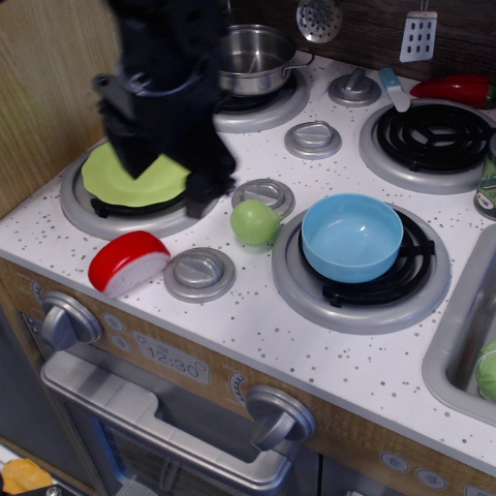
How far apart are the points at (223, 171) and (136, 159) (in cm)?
9.2
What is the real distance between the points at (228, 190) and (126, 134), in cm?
7.4
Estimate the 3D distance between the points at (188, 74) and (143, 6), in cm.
4.0
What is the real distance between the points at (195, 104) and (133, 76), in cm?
4.4
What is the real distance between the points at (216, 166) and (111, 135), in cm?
8.1
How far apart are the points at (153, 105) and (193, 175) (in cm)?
4.7
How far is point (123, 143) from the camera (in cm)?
39.0
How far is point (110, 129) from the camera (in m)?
0.38
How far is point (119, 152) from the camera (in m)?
0.40
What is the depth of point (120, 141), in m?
0.39
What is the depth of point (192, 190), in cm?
37.5
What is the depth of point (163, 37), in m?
0.29
